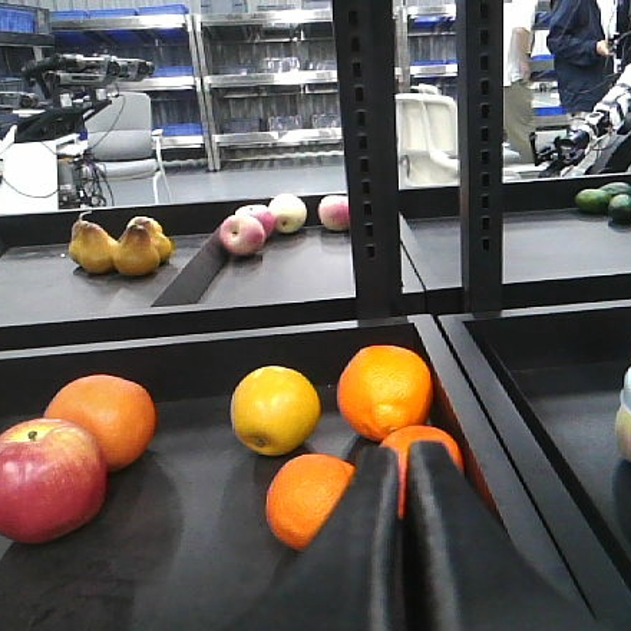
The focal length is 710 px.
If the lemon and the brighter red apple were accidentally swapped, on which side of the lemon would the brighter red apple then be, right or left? Right.
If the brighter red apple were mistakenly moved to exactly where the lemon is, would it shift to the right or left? Right.
